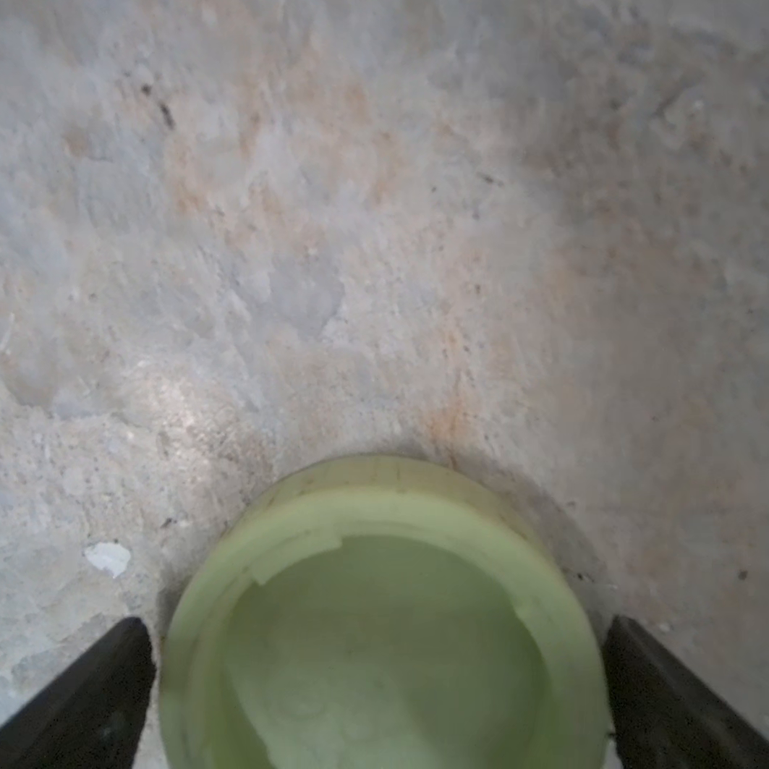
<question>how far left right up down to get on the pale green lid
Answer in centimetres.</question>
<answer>Right: 0.2 cm, then up: 0.2 cm.</answer>
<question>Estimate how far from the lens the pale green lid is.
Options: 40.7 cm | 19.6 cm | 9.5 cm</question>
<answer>9.5 cm</answer>
